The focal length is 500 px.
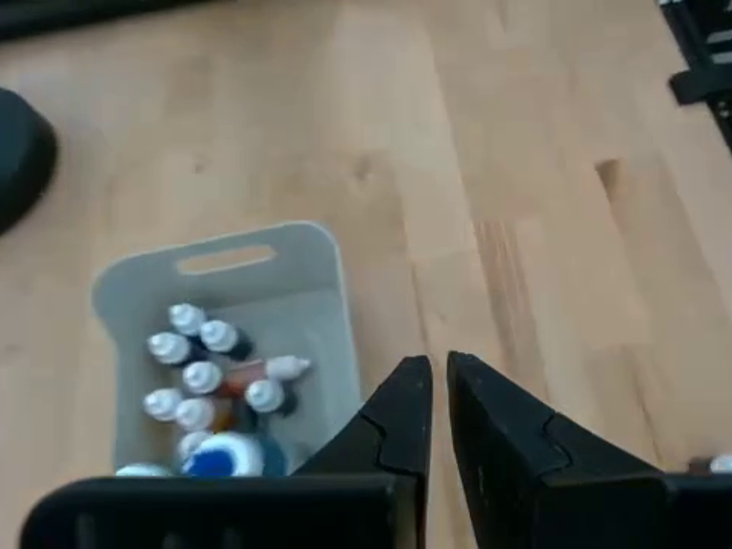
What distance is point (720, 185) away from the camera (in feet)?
1.07

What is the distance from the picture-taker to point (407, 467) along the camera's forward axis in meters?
0.06

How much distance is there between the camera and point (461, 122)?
377mm

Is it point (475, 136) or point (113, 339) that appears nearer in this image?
point (113, 339)

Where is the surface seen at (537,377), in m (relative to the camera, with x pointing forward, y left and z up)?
(0.295, -0.104, -0.063)

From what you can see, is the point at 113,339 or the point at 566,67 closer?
the point at 113,339

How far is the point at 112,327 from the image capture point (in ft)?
0.88

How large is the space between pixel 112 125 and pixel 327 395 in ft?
0.99

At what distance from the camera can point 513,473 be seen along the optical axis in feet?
0.22

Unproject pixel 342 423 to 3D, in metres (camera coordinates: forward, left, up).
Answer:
(0.300, 0.014, -0.090)

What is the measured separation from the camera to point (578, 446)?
0.208ft

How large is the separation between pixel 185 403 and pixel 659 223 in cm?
31.7

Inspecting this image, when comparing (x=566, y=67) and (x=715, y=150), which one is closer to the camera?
(x=715, y=150)

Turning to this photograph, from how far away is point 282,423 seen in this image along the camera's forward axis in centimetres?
30.2

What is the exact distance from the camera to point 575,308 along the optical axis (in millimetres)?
307

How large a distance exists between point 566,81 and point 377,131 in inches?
6.01

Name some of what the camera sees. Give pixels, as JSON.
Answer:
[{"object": "tray", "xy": [331, 284]}]

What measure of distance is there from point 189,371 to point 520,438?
0.25 meters
